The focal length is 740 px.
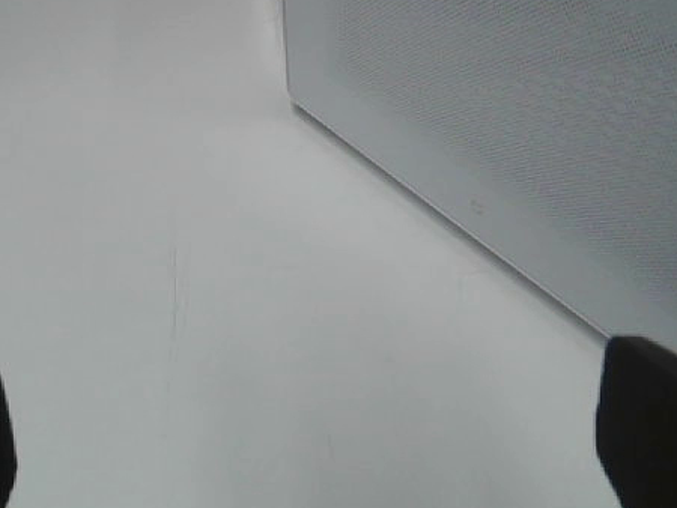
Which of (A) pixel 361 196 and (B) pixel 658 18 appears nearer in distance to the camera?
(B) pixel 658 18

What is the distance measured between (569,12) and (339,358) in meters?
0.212

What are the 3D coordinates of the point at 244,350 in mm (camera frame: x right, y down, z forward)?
(-53, 54, 416)

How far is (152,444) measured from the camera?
384mm

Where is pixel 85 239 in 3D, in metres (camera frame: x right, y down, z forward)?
(-0.161, -0.009, 0.467)

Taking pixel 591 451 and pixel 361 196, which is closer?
pixel 591 451

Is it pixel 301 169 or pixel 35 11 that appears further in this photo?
pixel 35 11

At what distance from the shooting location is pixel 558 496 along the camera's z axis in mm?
367

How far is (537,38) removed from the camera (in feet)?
1.056

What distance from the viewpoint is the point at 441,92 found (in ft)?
1.286

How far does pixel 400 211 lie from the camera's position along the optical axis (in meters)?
0.477

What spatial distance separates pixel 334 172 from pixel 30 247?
0.201 metres

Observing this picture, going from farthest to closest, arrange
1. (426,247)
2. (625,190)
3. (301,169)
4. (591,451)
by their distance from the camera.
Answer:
(301,169)
(426,247)
(591,451)
(625,190)

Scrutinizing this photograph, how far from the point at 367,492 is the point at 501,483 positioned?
2.56 inches

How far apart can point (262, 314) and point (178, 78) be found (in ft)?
0.749

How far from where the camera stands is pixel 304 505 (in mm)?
365

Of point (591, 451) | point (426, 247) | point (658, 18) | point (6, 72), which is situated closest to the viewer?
point (658, 18)

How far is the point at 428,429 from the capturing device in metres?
0.388

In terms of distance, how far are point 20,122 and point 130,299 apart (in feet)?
0.625

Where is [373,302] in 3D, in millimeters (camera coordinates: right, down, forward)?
(21, 28, 435)

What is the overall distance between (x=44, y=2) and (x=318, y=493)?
48.7 cm

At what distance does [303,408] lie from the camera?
1.298 feet

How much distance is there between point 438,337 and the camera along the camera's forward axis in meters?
0.420
